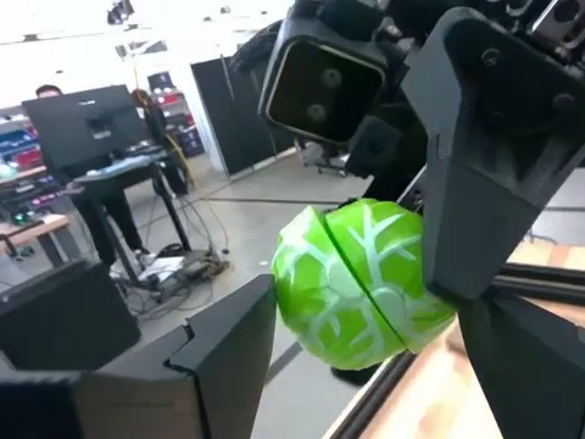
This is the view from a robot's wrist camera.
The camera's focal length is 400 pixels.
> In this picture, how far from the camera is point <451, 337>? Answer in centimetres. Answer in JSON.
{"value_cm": 57.5}
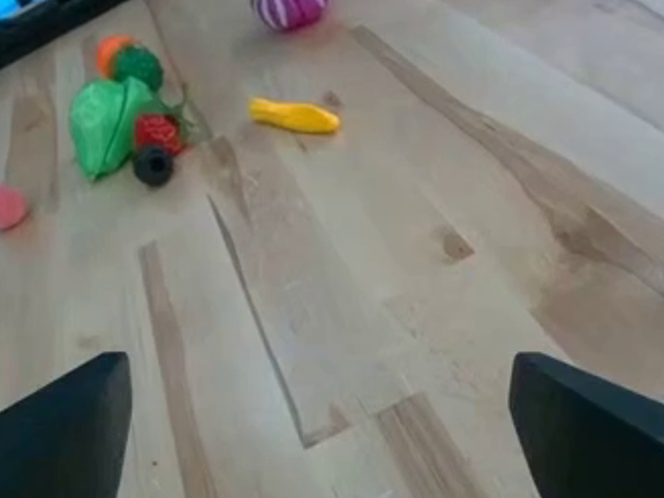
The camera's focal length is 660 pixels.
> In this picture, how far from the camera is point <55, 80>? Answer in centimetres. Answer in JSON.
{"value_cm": 55.9}
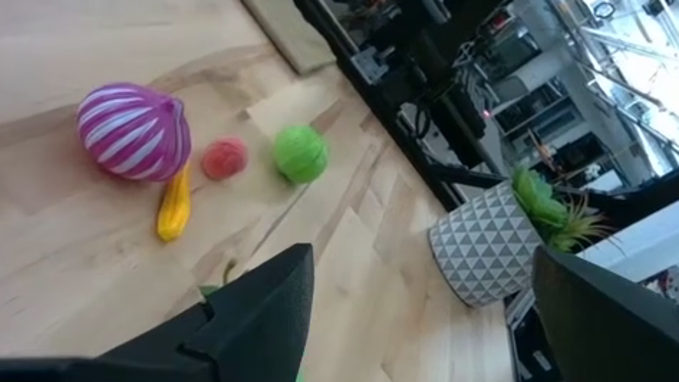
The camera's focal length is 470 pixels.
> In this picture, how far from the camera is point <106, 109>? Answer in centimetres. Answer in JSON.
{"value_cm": 24.1}
